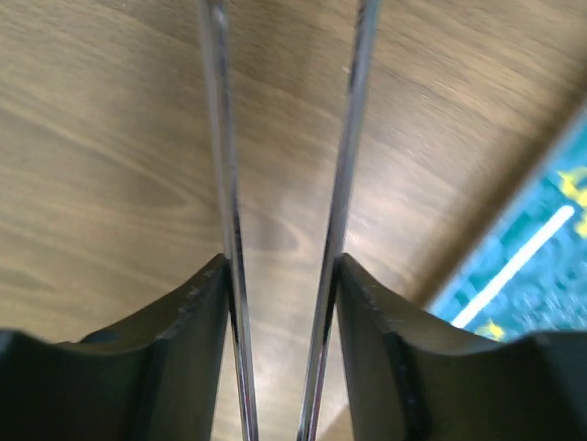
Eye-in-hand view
From the camera, pixel (177,244) is more distant than pixel (34,81) by four centimetres.
Of pixel (405,105) and pixel (565,257), the lower depth value goes to pixel (405,105).
Pixel (204,169) sits seventeen centimetres from the camera.
In camera coordinates, pixel (31,206) has a depth of eighteen centimetres.
